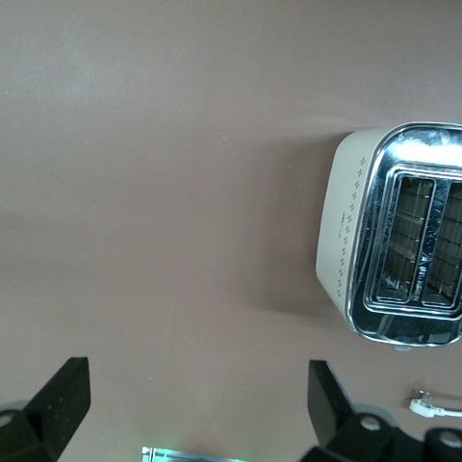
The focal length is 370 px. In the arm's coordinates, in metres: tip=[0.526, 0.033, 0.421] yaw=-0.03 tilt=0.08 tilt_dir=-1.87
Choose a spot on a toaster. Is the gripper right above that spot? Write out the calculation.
Toaster: at (418, 196)
Going straight down, the gripper lands at: (222, 219)
Error right in the picture ≈ 0.225 m
Error up in the picture ≈ 0.047 m
Picture right, in the arm's axes = (cos(yaw), sin(yaw)) = (cos(-0.03), sin(-0.03)) = (1.000, -0.030)
Picture up, in the arm's axes = (-sin(yaw), cos(yaw)) = (0.030, 1.000)
Move = error right · picture right + error up · picture up = 0.225 · (1.000, -0.030) + 0.047 · (0.030, 1.000) = (0.226, 0.040) m
Target = tip + move = (0.526, 0.033) + (0.226, 0.040) = (0.752, 0.073) m
Distance to move = √(0.226² + 0.040²) = 0.230 m
Lined up (within 0.02 m)? 0.230 ≥ 0.02, so no
